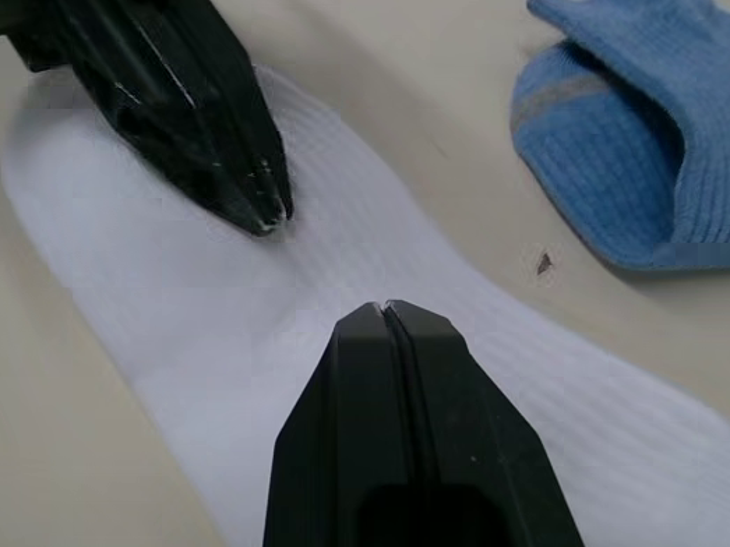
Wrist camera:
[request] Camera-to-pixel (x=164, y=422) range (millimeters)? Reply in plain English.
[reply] I'd say 117 millimeters.
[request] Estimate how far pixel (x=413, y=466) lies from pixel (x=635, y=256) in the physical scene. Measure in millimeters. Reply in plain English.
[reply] ~102 millimeters
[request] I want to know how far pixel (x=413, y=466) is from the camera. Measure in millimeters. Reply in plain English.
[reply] Somewhere near 62 millimeters.
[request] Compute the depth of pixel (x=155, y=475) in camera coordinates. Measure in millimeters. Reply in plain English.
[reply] Roughly 112 millimeters from the viewpoint.
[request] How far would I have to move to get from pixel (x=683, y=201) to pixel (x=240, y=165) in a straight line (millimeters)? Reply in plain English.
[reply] About 104 millimeters apart.
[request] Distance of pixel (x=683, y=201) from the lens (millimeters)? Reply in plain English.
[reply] About 132 millimeters.
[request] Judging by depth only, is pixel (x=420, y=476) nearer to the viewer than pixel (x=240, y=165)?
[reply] yes
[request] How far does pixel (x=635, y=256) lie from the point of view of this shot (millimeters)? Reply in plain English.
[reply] Around 139 millimeters.
